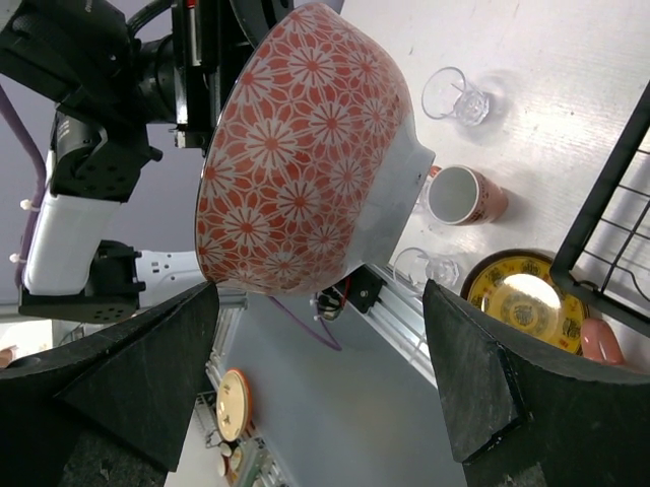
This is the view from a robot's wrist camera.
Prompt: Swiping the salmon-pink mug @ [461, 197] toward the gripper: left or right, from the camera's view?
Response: left

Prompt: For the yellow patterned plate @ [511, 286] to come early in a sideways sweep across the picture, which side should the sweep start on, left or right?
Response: right

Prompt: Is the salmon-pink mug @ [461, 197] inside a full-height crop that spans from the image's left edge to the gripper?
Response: no

